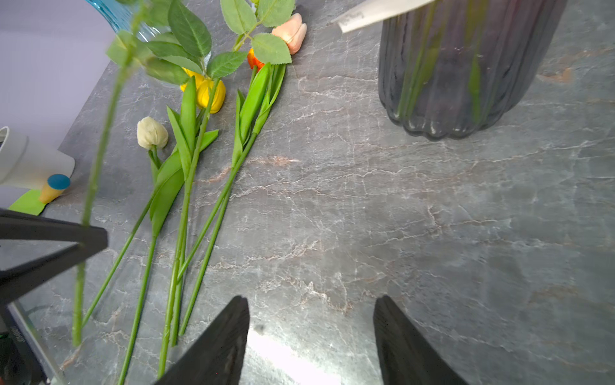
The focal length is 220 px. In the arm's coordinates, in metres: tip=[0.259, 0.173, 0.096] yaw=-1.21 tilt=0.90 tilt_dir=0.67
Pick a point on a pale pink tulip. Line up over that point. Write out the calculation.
Pale pink tulip: pixel (291, 31)
Going straight down, the gripper lands at: (349, 297)
Offset right in the picture ≈ -0.048 m
Offset up in the picture ≈ 0.274 m
Picture right, in the arm's axes = (cos(yaw), sin(yaw)) = (cos(-1.21), sin(-1.21)) = (0.353, -0.936)
Picture up, in the arm's axes = (-sin(yaw), cos(yaw)) = (0.936, 0.353)
Move = offset right × picture right + offset up × picture up = -0.048 × (0.353, -0.936) + 0.274 × (0.936, 0.353) = (0.240, 0.142) m
New position = tip + move = (0.259, 0.173) + (0.240, 0.142) = (0.499, 0.315) m
Distance to move = √(0.240² + 0.142²) = 0.279 m
Lined up already (within 0.02 m)? 0.279 ≥ 0.02, so no
